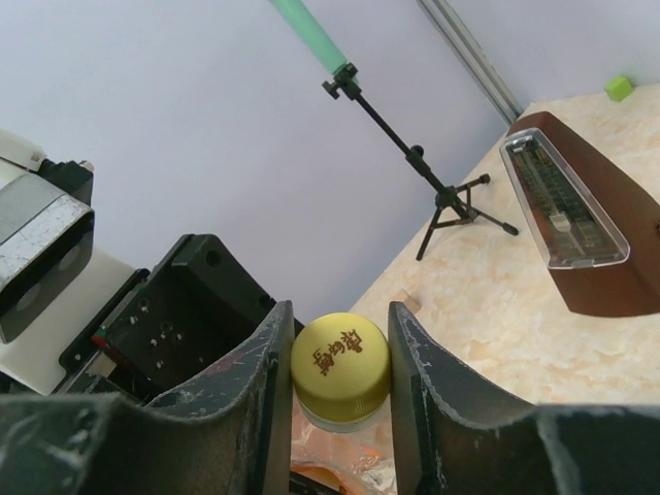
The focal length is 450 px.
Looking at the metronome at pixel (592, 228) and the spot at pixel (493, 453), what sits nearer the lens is the spot at pixel (493, 453).
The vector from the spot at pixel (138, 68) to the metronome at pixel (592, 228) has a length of sixty-seven centimetres.
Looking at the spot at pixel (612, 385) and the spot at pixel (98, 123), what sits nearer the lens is the spot at pixel (612, 385).
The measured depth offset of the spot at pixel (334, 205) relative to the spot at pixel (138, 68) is twelve centimetres.
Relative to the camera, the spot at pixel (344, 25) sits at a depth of seventy-eight centimetres.
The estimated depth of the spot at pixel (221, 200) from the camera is seventy-eight centimetres.
